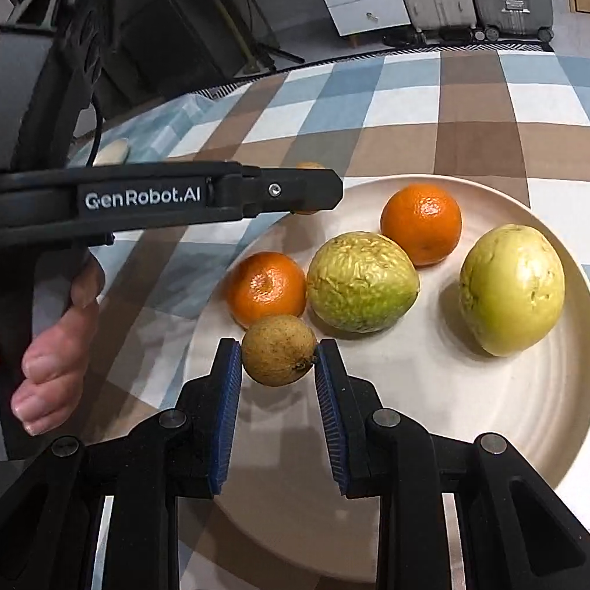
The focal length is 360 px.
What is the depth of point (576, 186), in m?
0.159
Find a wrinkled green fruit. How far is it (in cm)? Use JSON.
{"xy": [362, 281], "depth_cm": 14.1}
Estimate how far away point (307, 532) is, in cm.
11.6
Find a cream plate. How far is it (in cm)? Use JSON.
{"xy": [522, 415], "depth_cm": 11.3}
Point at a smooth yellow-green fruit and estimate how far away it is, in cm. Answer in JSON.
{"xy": [512, 288], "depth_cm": 10.7}
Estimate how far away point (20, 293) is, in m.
0.106
